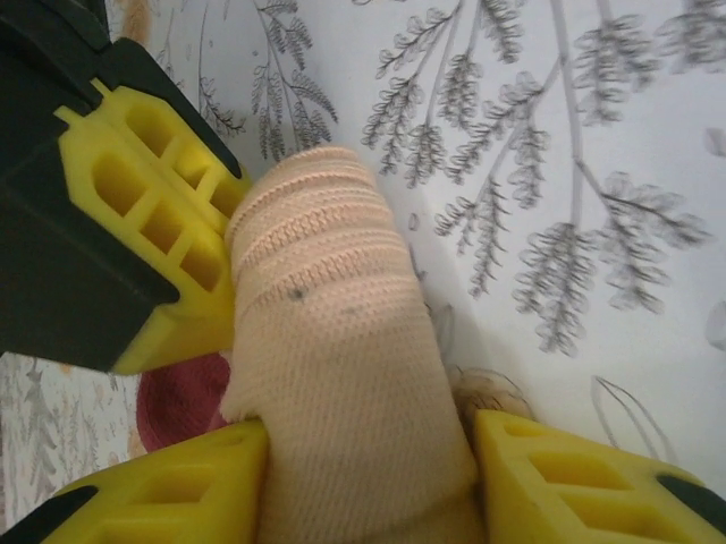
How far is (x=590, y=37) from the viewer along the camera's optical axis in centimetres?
8.2

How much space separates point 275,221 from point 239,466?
0.144ft

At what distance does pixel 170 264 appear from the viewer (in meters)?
0.09

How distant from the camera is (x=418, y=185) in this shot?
0.11 metres

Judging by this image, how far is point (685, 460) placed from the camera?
7.3cm

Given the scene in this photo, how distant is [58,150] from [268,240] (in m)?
0.04

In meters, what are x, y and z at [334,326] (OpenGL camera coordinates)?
(-0.006, -0.010, -0.078)

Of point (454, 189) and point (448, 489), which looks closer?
point (448, 489)

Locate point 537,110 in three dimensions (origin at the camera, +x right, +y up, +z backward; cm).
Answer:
(3.5, 3.3, -8.9)

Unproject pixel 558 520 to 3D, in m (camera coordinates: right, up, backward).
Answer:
(0.024, -0.031, -0.055)

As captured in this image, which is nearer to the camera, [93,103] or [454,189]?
[93,103]

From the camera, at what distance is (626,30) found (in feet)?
0.26

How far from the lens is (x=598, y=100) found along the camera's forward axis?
0.268 feet

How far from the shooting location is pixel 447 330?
0.10 metres

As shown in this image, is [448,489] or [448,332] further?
[448,332]

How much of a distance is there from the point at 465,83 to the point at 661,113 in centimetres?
4.1

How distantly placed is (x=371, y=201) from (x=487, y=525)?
0.07m

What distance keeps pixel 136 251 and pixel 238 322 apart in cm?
2.3

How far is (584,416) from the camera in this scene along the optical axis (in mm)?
83

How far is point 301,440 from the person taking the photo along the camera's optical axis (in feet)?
0.24
